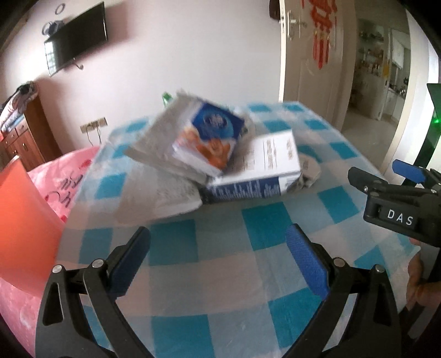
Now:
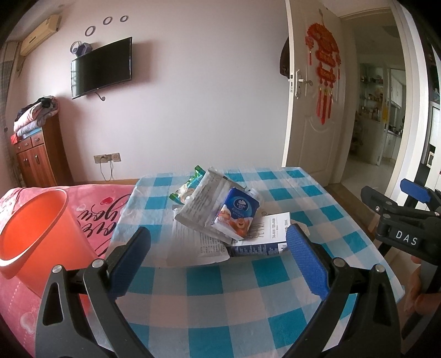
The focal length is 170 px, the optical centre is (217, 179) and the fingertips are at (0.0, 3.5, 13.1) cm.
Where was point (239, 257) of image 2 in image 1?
[221, 204]
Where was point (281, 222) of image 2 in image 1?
[280, 145]
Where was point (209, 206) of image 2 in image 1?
[171, 132]
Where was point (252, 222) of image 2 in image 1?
[234, 147]
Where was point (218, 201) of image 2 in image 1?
[183, 123]
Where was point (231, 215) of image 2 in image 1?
[200, 136]
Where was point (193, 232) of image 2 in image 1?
[151, 170]
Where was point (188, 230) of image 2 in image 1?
[144, 169]
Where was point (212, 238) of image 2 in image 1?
[175, 175]
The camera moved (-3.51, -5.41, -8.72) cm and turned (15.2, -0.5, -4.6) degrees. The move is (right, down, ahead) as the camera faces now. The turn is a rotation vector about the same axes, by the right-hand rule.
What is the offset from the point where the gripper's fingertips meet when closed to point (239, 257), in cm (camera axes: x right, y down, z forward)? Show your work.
Match in image 1: (221, 204)
Lens distortion: too large to triangulate
Depth by eye ≈ 28.2 cm
Right of the camera ≈ 3.9 cm
Down from the camera ≈ 14.1 cm
Offset = (right, down, depth) - fingertips = (3.9, 14.1, 28.2) - (0.0, 3.5, 13.1) = (3.9, 10.6, 15.1) cm
Would the fingertips close on that exact spot? no
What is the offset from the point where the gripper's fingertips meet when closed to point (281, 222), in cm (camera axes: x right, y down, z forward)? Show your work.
Match in image 1: (280, 145)
Lens distortion: too large to triangulate
Depth by eye ≈ 24.6 cm
Right of the camera ≈ 9.9 cm
Down from the camera ≈ 6.7 cm
Offset = (right, down, depth) - fingertips = (9.9, 6.7, 24.6) - (0.0, 3.5, 13.1) = (9.9, 3.2, 11.5) cm
Would the fingertips close on that exact spot? no
